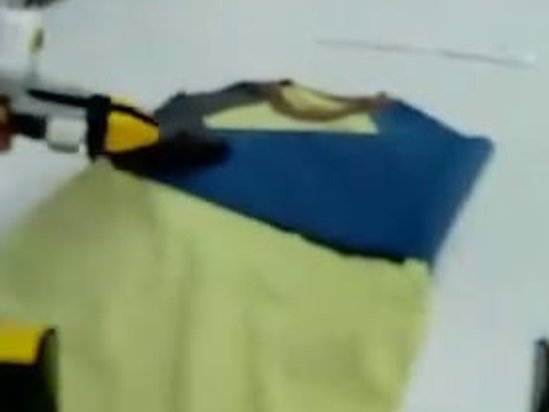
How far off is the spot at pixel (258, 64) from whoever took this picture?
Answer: 53 centimetres.
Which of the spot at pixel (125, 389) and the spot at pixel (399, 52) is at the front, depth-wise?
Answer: The spot at pixel (125, 389).
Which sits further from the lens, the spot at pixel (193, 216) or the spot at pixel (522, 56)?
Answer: The spot at pixel (522, 56).
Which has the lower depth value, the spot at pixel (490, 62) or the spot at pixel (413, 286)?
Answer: The spot at pixel (413, 286).
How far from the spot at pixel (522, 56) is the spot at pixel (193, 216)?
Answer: 43 centimetres.
